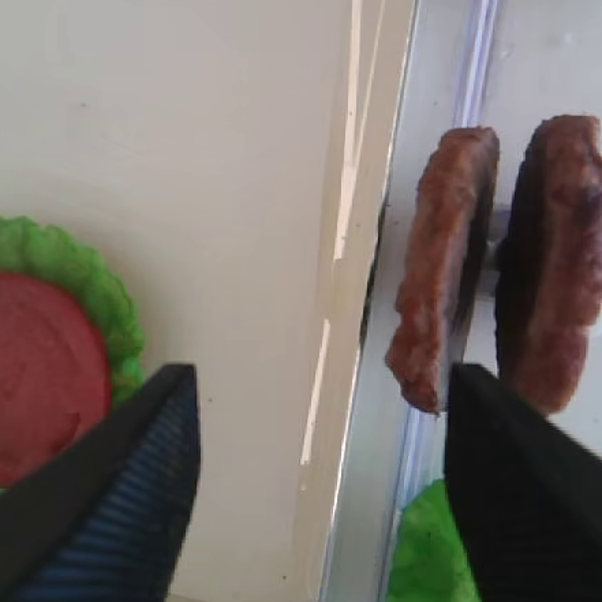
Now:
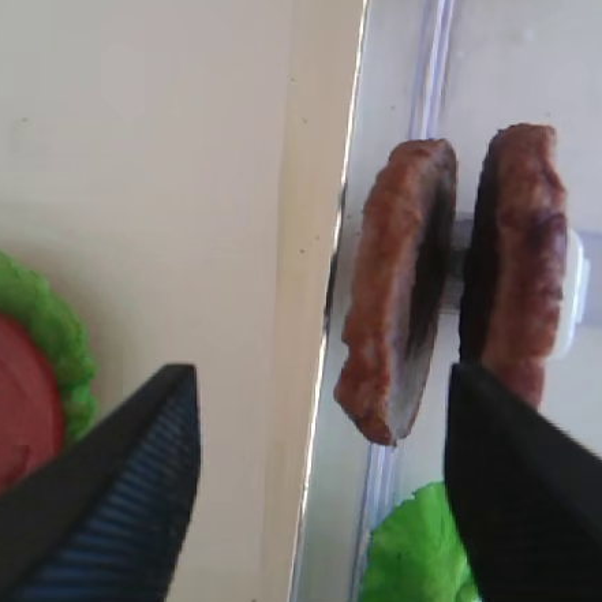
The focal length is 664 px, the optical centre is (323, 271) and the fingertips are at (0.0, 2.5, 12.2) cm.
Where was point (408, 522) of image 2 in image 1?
[438, 500]
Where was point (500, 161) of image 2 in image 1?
[546, 147]
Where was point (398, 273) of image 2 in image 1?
[452, 245]
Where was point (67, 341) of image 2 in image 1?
[119, 316]
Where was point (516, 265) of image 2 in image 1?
[565, 239]
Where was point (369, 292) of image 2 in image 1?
[423, 263]
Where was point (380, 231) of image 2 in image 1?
[434, 206]
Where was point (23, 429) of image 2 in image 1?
[74, 398]
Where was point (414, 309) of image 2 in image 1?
[463, 282]
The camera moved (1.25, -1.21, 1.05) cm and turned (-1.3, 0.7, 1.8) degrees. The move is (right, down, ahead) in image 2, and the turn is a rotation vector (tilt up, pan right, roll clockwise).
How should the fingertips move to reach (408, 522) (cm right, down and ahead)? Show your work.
Match in image 1: (438, 500)
Lens distortion: small
Without the rotation = (438, 500) rotated by (1.3, -0.7, -1.8) degrees = (436, 479)
Parallax in y = 479 - 522 = -43 px
Pixels from centre = 479 - 271 = 208 px
Depth = (focal length * move down - pixels from centre * move ahead) / parallax = (664 * (-1.21) - 208 * 1.05) / (-43) = (-803.44 - 218.4) / (-43) = -1021.84 / (-43) = 23.8 cm
Right of the camera = (x - centre x) * depth / focal length = (408 - 323) * 23.8 / 664 = 3.0 cm
Down from the camera = (y - centre y) * depth / focal length = (522 - 271) * 23.8 / 664 = 9.0 cm
From the fingertips = (right, down, depth) - fingertips = (3.0, 9.0, 23.8) - (0.0, 2.5, 12.2) = (3.0, 6.5, 11.6) cm
If I closed now, would that point be between the fingertips? no
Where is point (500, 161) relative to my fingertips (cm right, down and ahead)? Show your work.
Match in image 1: (546, 147)
Lens distortion: small
Without the rotation = (546, 147) rotated by (1.3, -0.7, -1.8) degrees = (534, 125)
Parallax in y = 125 - 161 = -36 px
Pixels from centre = 125 - 271 = -146 px
Depth = (focal length * move down - pixels from centre * move ahead) / parallax = (664 * (-1.21) - (-146) * 1.05) / (-36) = (-803.44 - (-153.3)) / (-36) = -650.14 / (-36) = 18.1 cm
Right of the camera = (x - centre x) * depth / focal length = (500 - 323) * 18.1 / 664 = 4.8 cm
Down from the camera = (y - centre y) * depth / focal length = (161 - 271) * 18.1 / 664 = -3.0 cm
From the fingertips = (right, down, depth) - fingertips = (4.8, -3.0, 18.1) - (0.0, 2.5, 12.2) = (4.8, -5.5, 5.9) cm
If I closed now, would that point be between the fingertips? no
